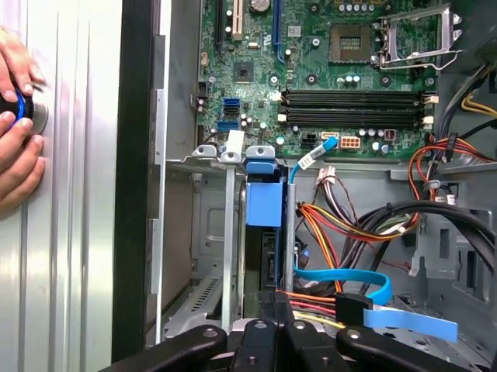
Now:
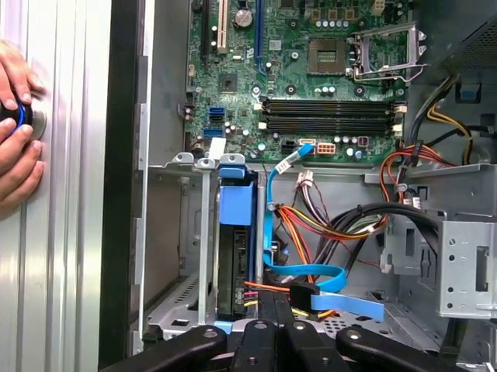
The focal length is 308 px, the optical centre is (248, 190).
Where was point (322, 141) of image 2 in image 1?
[346, 134]
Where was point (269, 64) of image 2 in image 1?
[288, 52]
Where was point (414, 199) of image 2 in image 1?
[448, 197]
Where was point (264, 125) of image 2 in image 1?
[284, 117]
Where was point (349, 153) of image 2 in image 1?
[375, 148]
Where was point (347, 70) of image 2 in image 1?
[372, 57]
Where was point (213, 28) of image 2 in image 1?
[228, 13]
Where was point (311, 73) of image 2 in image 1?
[333, 61]
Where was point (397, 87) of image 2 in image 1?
[427, 76]
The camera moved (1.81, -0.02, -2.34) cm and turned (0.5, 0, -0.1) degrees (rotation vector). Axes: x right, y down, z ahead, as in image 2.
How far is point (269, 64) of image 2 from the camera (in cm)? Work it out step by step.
Match in image 1: (288, 52)
Lens distortion: small
With the camera's turn undone = (288, 52) rotated by (-0.5, 0, 0.1) degrees = (288, 55)
Parallax in x = 288 - 269 = 19 px
Pixels from centre = 288 - 248 = 40 px
Depth = (focal length · move right - pixels from centre · move ahead) / parallax = (308 · 1.81 - 40 · (-2.34)) / 19 = (557.48 - (-93.6)) / 19 = 651.08 / 19 = 34.3 cm
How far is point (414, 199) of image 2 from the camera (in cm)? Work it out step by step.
Match in image 1: (448, 197)
Lens distortion: small
With the camera's turn undone = (448, 197) rotated by (-0.5, 0, 0.1) degrees = (448, 200)
Parallax in x = 448 - 414 = 34 px
Pixels from centre = 448 - 248 = 200 px
Depth = (focal length · move right - pixels from centre · move ahead) / parallax = (308 · 1.81 - 200 · (-2.34)) / 34 = (557.48 - (-468)) / 34 = 1025.48 / 34 = 30.2 cm
